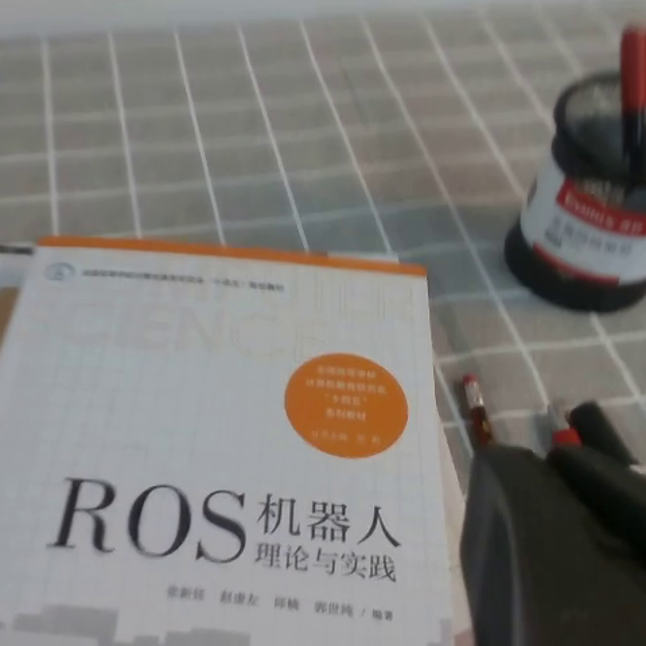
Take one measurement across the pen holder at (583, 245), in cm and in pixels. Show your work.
Physical span ≈ 12.0 cm
Opposite edges: (583, 80), (583, 310)
Span in the image = 310 − 80 = 230 px
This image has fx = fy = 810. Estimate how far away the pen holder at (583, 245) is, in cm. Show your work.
Distance = focal length × physical span ÷ span in the image = 810 × 12.0 ÷ 230 = 42.3 cm
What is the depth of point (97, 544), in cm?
29.9
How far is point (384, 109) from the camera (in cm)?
55.8
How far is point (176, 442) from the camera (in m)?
0.325
